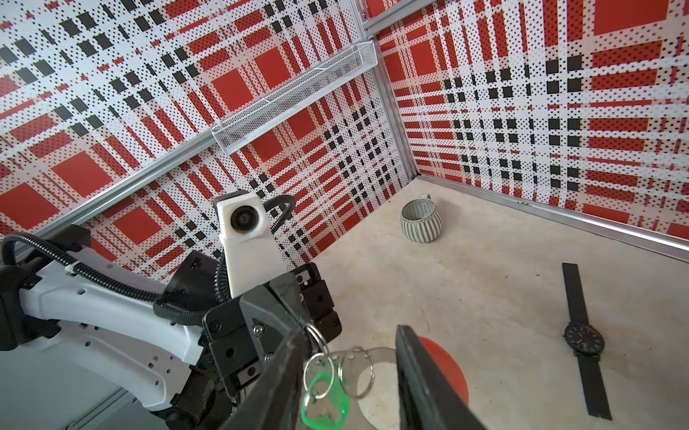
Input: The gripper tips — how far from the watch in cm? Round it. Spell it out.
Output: Forty-three centimetres
